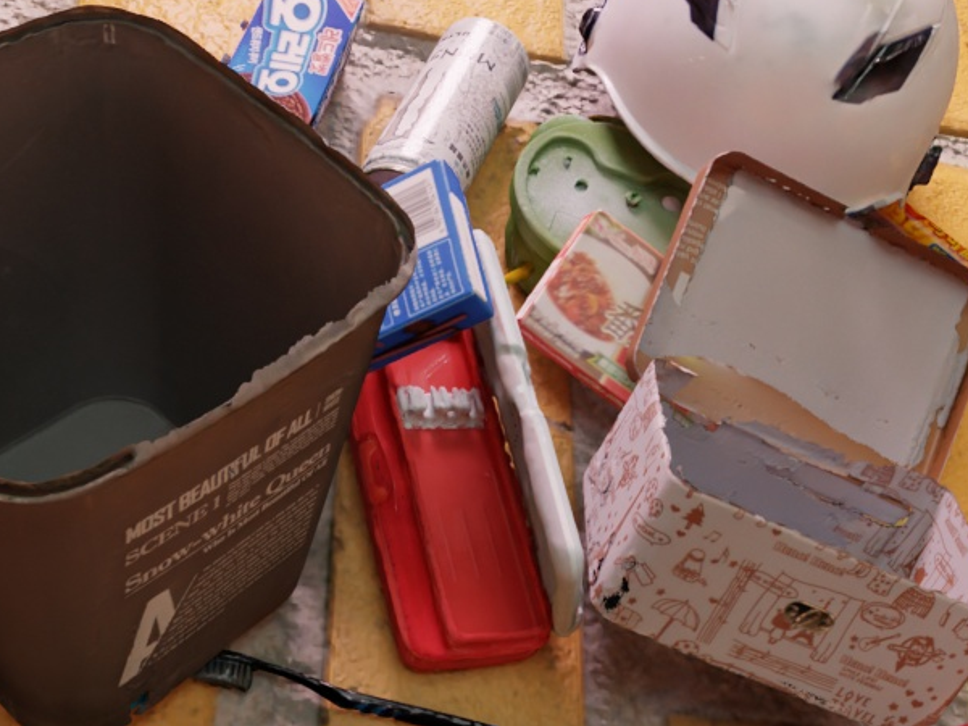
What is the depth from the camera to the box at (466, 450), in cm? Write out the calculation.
Opposite edges: (474, 231), (571, 631)
Physical size parallel to the image plane: about 19.7 cm
Size in the image = sqrt((571 - 474)^2 + (631 - 231)^2) = 412 px
Focal length: about 1480 px
Distance from the camera = focal length * physical size / size in the image = 1480 * 19.7 / 412 = 70.8 cm
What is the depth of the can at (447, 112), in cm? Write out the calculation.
Opposite edges: (486, 18), (381, 184)
Physical size parallel to the image plane: about 11.3 cm
Size in the image = sqrt((486 - 381)^2 + (184 - 18)^2) = 196 px
Distance from the camera = focal length * physical size / size in the image = 1480 * 11.3 / 196 = 85.3 cm
